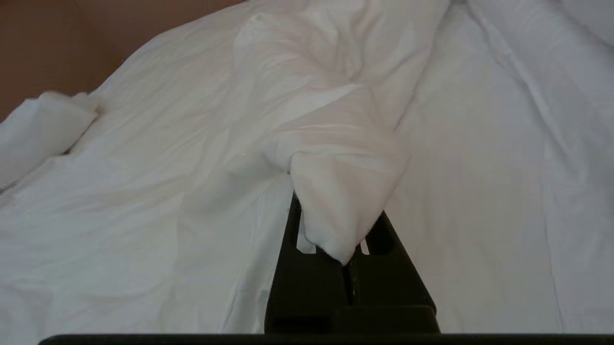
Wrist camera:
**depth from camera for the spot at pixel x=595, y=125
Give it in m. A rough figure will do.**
about 0.38m

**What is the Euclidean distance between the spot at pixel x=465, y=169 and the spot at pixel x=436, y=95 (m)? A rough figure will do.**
about 0.21m

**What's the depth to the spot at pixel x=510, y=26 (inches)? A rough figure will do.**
about 23in

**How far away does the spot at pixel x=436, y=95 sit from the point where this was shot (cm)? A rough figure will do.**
about 62cm

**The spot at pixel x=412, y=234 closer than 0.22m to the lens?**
no

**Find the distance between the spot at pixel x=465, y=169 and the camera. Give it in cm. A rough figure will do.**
about 48cm

